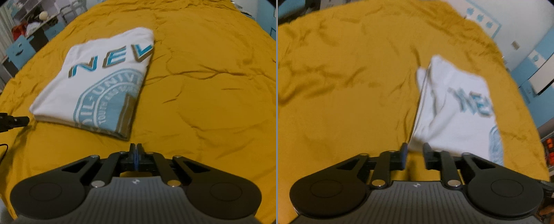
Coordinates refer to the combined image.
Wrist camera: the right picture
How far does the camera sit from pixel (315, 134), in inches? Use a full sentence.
Looking through the camera, pixel (315, 134) is about 5 in away.
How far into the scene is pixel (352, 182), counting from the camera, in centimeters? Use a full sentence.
Seen from the camera, pixel (352, 182) lies at a depth of 6 cm.
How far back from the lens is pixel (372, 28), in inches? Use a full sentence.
From the viewpoint of this photo, pixel (372, 28) is 14 in away.
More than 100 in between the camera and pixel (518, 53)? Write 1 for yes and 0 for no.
0
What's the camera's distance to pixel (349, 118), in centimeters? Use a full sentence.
The estimated depth of pixel (349, 118) from the camera is 17 cm.
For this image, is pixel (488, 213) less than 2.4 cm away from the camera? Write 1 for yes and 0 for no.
0
